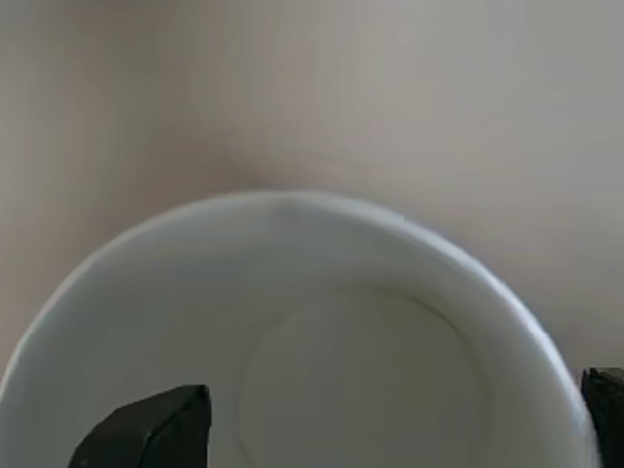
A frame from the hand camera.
- Checking: how far is the spot at (336, 118) from my camera right now?
- ~0.188 m
- Does the spot at (101, 289) lie beyond 0.07 m of the camera? Yes or no?
- yes
- Roughly how far is the spot at (419, 146) from the spot at (593, 390) in the actual scene?
- ~0.097 m
